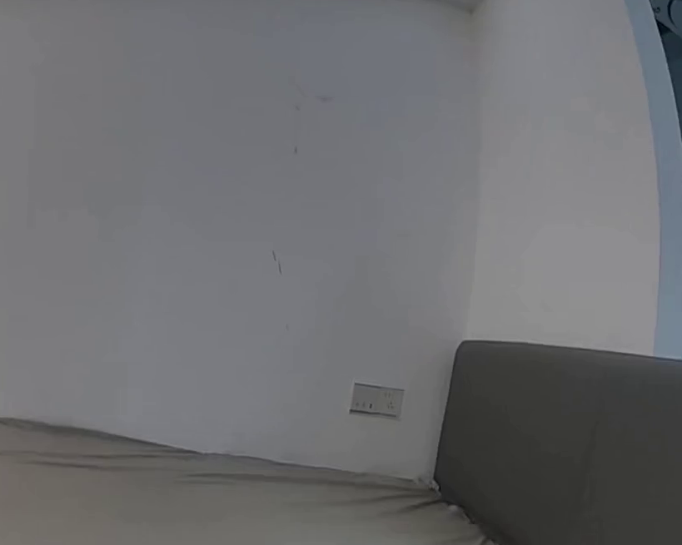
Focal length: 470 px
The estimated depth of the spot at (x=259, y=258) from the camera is 151.5 cm.
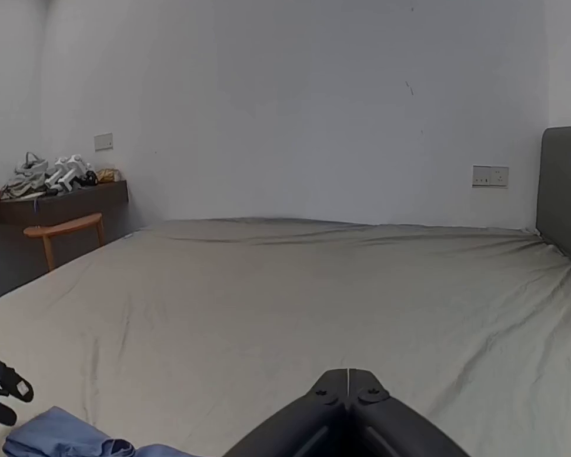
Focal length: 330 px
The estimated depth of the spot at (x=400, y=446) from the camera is 6.3 cm.
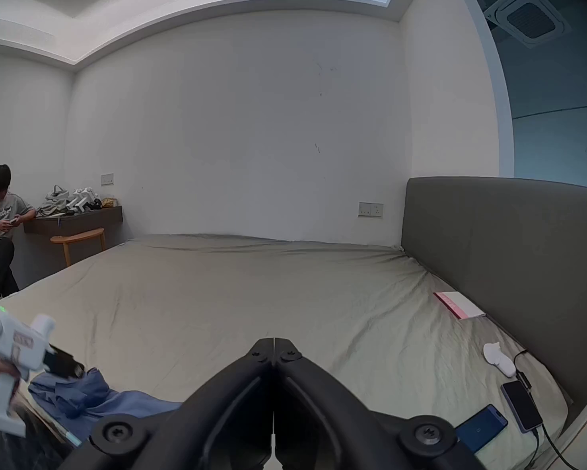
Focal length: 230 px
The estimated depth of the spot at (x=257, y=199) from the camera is 152.1 cm.
